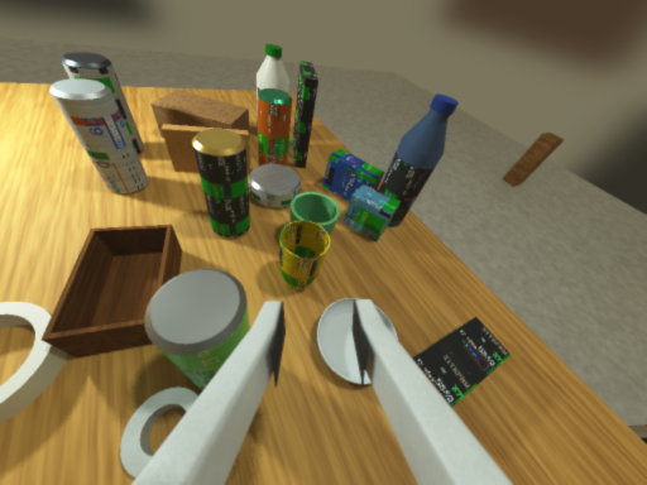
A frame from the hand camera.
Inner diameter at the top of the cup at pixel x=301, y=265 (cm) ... 5.2 cm
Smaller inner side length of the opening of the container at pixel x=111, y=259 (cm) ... 6.6 cm
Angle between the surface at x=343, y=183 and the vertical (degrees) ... 0 degrees
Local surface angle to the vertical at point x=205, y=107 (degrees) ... 90 degrees
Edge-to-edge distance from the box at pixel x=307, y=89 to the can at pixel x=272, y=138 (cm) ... 2.1 cm
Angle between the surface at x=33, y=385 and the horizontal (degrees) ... 89 degrees
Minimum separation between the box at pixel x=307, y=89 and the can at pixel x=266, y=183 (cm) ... 5.5 cm
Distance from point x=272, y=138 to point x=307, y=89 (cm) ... 9.5 cm
